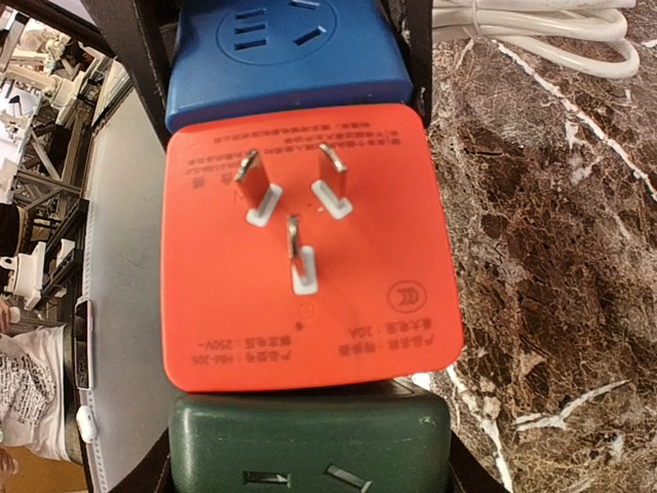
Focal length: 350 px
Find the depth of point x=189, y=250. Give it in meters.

Maybe 0.068m.

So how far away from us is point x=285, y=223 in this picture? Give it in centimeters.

Roughly 6.9cm.

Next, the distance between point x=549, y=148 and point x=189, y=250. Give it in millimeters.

I'd say 217mm.

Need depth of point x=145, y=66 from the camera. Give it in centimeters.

It's about 7.4cm away.

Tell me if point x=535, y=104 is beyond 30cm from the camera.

nope

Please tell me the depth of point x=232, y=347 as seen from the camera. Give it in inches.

Roughly 2.5in.

